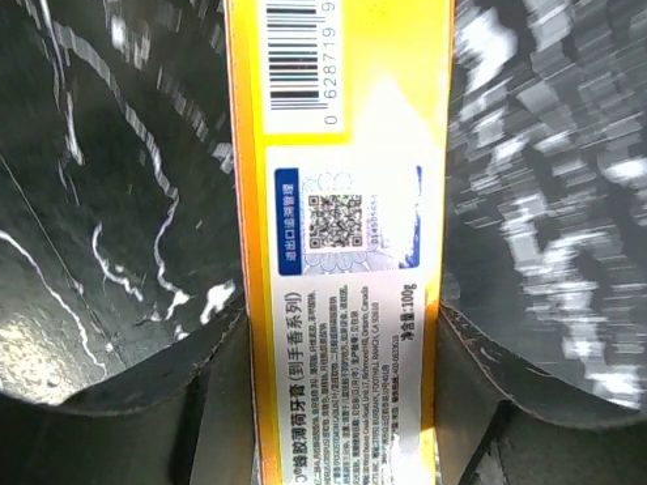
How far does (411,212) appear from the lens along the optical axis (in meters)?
0.11

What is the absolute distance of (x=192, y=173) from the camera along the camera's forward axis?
25.7 cm

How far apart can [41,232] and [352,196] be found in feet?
0.61

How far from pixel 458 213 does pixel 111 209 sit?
0.19 metres

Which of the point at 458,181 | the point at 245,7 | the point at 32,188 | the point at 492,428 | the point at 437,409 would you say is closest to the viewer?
the point at 492,428

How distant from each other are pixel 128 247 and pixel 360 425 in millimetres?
169

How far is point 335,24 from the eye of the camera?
102 millimetres

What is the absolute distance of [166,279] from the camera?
0.26m

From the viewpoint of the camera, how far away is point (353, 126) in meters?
0.11

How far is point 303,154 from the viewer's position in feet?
0.34

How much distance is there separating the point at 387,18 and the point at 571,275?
0.29m

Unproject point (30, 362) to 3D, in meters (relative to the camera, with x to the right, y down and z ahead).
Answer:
(-0.135, 0.056, 0.244)

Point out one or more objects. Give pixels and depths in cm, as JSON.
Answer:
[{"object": "box", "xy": [344, 184], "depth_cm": 10.9}]

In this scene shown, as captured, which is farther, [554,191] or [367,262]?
[554,191]

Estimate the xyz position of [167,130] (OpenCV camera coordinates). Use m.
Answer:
(-0.075, -0.055, 0.252)

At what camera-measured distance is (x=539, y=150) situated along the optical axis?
31.8cm

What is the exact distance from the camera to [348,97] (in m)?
0.10

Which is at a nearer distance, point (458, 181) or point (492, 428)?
point (492, 428)
